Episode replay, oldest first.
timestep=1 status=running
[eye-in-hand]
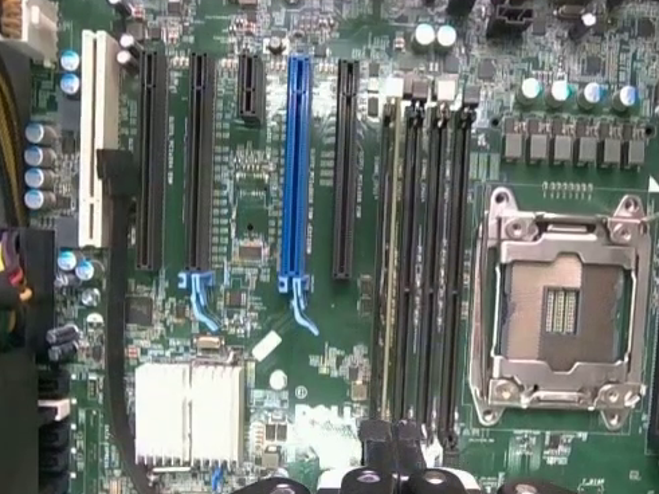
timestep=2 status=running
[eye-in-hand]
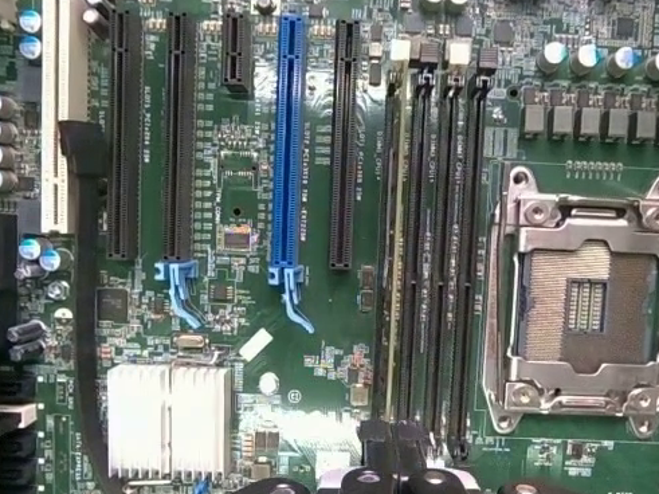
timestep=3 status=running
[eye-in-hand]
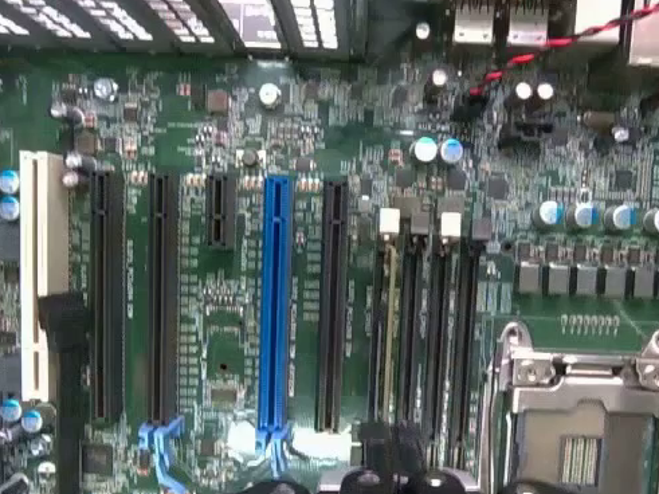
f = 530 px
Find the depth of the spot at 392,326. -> 19.3 cm.
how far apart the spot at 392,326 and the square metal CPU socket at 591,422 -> Roughly 8.3 cm.
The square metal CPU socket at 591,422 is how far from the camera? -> It's about 18.8 cm away.
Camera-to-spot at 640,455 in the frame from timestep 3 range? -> The depth is 18.8 cm.
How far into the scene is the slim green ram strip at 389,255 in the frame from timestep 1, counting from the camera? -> That's 22.6 cm.
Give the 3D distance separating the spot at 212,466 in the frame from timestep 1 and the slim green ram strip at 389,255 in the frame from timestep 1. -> Just about 12.0 cm.
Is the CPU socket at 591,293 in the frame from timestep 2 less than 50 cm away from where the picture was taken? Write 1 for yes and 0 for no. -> 1
